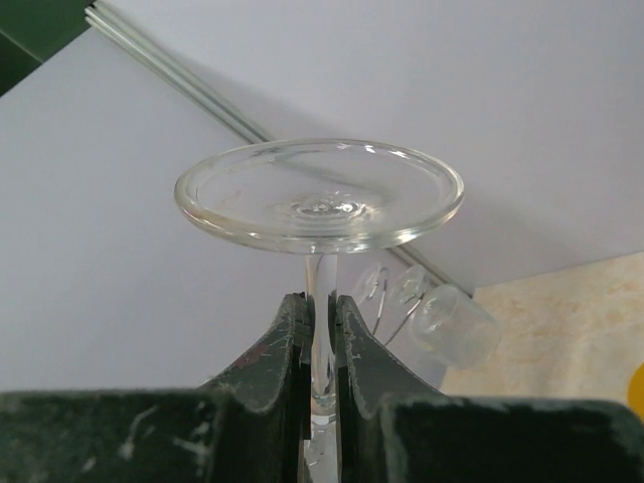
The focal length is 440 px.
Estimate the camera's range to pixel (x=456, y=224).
Maybe 83.0 centimeters.
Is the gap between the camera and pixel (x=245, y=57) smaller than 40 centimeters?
nope
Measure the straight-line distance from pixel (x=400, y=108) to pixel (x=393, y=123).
My estimate is 3.5 centimeters.
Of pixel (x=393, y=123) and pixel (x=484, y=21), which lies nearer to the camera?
Pixel (x=484, y=21), I think.
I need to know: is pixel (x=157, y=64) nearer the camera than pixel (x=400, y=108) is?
nope
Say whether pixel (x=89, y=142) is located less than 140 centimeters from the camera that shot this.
yep
